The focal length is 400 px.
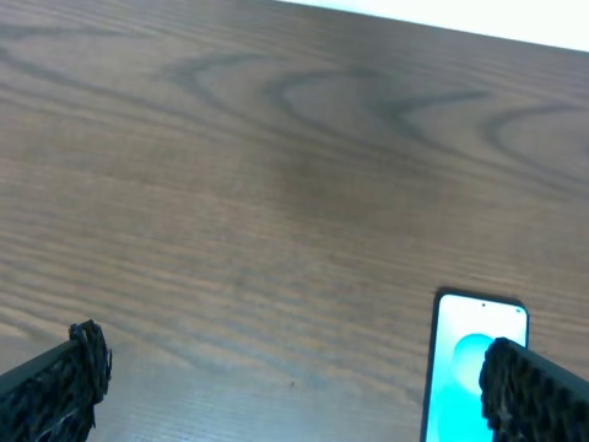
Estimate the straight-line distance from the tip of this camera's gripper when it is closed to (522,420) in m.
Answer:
0.051

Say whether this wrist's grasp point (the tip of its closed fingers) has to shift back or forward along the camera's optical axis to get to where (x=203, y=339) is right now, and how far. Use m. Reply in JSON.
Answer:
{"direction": "forward", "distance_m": 0.222}

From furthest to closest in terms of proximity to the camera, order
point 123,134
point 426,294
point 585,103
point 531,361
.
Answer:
point 585,103 → point 123,134 → point 426,294 → point 531,361

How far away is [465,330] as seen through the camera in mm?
317

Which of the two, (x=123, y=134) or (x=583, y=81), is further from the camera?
(x=583, y=81)

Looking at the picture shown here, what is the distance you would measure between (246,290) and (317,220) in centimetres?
8.4

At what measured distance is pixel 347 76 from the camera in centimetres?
38.0

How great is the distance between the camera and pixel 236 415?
0.305m

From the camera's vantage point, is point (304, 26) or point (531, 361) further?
point (304, 26)

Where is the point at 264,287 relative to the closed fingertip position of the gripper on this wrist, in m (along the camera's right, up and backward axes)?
(-0.024, -0.021, -0.234)

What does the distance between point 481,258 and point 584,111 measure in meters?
0.186

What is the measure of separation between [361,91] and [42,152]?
29.5 cm

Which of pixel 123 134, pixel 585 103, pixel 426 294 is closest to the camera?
pixel 426 294

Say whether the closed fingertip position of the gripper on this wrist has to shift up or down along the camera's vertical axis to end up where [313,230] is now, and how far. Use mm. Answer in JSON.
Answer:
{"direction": "up", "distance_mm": 26}

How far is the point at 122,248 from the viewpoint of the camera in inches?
13.12

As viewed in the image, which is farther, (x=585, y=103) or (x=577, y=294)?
(x=585, y=103)

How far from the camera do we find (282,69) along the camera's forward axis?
0.379 metres

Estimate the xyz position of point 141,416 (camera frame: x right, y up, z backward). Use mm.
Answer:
(-117, -150, -303)

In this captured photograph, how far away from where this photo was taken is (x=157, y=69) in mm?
375

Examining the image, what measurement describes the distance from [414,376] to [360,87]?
0.850ft

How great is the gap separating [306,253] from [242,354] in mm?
96

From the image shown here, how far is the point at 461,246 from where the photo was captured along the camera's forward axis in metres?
0.343

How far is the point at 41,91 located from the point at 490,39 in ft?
1.430

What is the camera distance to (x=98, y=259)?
1.083ft

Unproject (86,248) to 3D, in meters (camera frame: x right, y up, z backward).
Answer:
(-0.174, -0.023, -0.332)

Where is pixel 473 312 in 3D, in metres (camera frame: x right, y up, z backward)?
(0.144, -0.074, -0.321)

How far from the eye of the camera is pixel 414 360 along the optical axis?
12.55 inches
